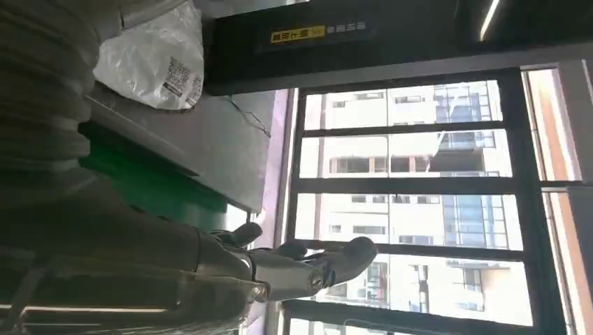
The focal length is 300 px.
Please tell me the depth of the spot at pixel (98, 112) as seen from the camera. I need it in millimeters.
about 321 mm
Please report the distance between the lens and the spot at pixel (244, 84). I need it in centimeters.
about 48.4 cm
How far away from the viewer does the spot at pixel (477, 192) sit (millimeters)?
about 2174 mm
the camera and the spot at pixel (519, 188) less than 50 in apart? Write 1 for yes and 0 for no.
0
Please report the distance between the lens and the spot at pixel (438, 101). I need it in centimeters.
about 248.9 cm
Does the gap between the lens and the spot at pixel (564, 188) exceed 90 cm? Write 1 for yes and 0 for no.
1
